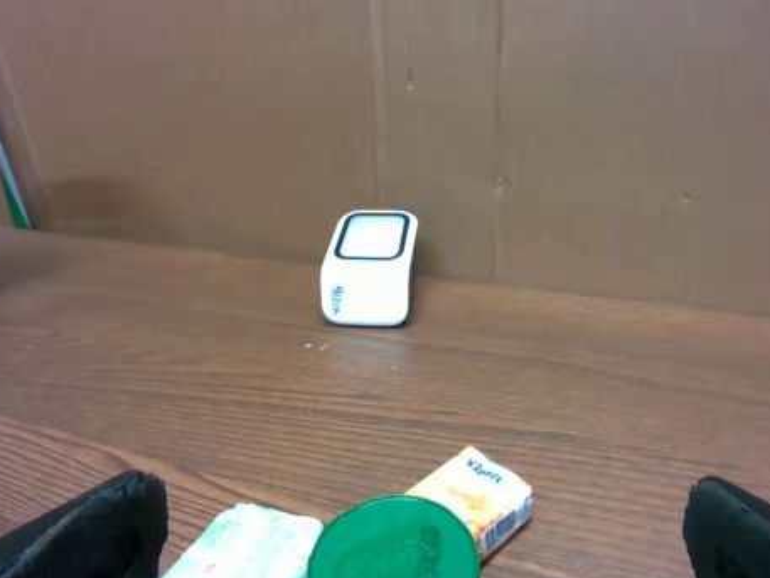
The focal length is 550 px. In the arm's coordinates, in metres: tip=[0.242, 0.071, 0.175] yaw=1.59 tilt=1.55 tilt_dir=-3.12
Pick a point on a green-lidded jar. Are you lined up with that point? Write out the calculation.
Green-lidded jar: pixel (395, 558)
Going straight down, the gripper lands: below the picture
Error right in the picture ≈ -0.015 m
Error up in the picture ≈ 0.072 m
Picture right, in the arm's axes = (cos(yaw), sin(yaw)) = (cos(1.59), sin(1.59)) = (-0.019, 1.000)
Picture up, in the arm's axes = (-sin(yaw), cos(yaw)) = (-1.000, -0.019)
Move = error right × picture right + error up × picture up = -0.015 × (-0.019, 1.000) + 0.072 × (-1.000, -0.019) = (-0.072, -0.016) m
Target = tip + move = (0.242, 0.071) + (-0.072, -0.016) = (0.170, 0.055) m
Distance to move = √((-0.072)² + (-0.016)²) = 0.074 m
Lined up (within 0.02 m)? 0.074 ≥ 0.02, so no
